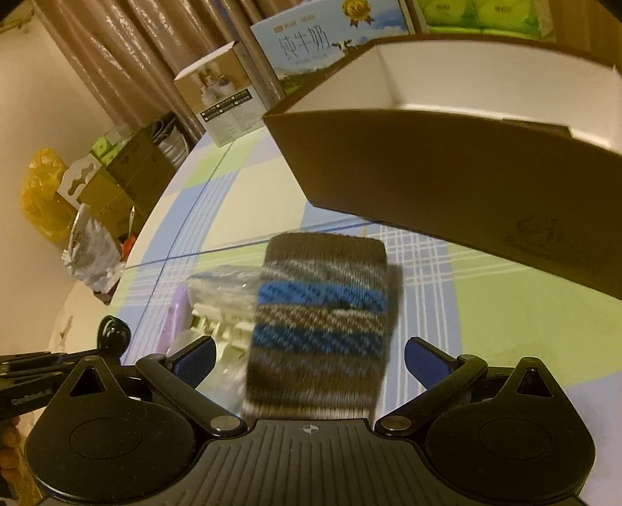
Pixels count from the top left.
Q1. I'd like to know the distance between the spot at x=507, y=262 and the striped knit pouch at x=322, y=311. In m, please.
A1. 0.152

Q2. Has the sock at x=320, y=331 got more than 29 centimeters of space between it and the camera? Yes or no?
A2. No

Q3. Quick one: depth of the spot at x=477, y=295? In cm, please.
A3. 19.0

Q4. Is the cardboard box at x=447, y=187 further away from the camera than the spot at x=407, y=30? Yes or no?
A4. No

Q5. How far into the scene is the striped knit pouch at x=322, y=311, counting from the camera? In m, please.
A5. 0.178

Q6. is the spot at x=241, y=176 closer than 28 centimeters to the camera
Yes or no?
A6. No

